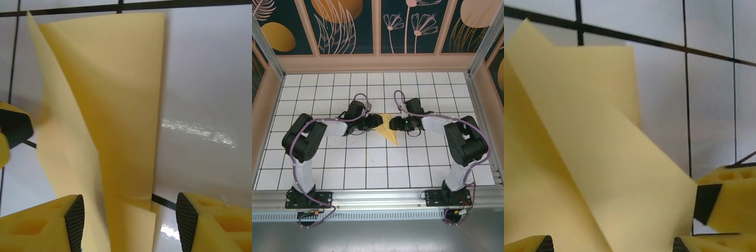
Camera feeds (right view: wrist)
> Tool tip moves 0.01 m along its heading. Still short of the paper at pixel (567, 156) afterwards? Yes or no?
Yes
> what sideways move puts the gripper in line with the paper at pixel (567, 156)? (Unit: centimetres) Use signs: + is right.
-1.7
